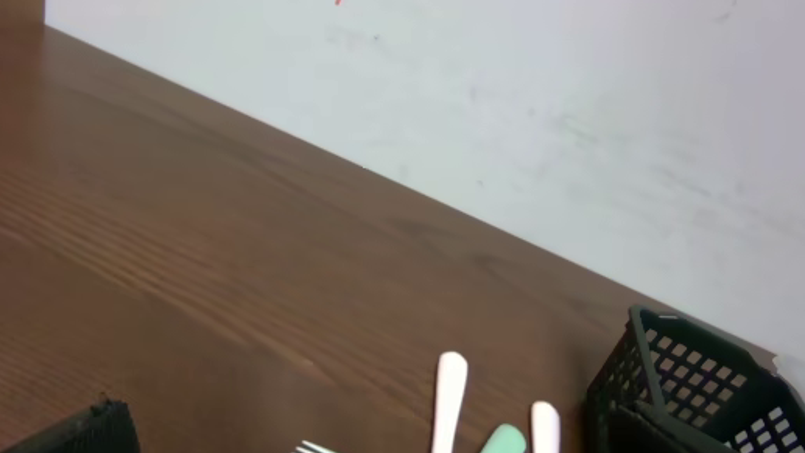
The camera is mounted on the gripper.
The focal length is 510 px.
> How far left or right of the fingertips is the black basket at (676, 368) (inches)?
Right 9.2 inches
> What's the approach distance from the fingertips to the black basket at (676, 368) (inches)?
9.1 inches
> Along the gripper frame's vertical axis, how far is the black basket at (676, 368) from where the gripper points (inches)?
Down 6.9 inches
